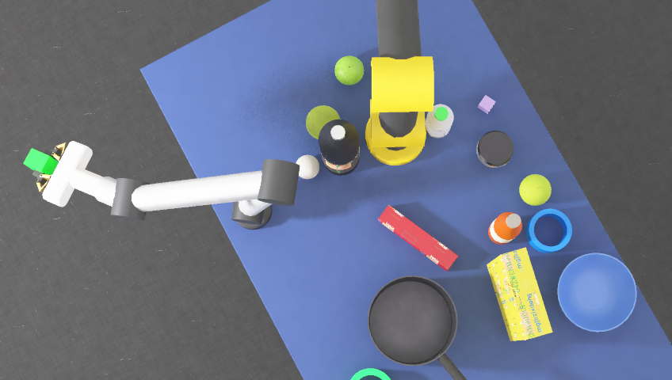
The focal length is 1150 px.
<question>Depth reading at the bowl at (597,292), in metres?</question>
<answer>Looks like 2.66 m.</answer>
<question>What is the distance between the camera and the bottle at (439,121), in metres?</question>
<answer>The camera is 2.60 m from the bottle at (439,121).</answer>
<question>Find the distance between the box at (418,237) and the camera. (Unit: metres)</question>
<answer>Estimated at 2.65 m.</answer>
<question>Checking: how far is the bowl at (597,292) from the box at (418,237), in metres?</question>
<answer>Around 0.43 m, point to point.</answer>
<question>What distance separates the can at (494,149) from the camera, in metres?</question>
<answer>Roughly 2.68 m from the viewpoint.</answer>
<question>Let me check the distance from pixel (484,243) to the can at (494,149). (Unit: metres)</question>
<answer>The distance is about 0.22 m.</answer>
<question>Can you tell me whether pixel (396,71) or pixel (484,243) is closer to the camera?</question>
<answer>Pixel (396,71), I think.</answer>
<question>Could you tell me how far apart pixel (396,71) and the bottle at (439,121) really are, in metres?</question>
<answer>approx 0.43 m</answer>
